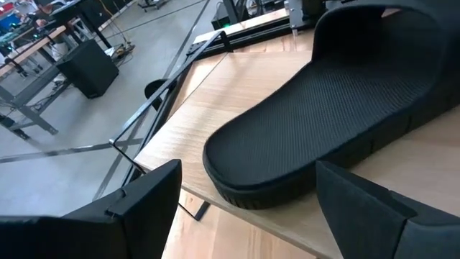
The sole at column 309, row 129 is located 68mm from the end effector's fingertips.
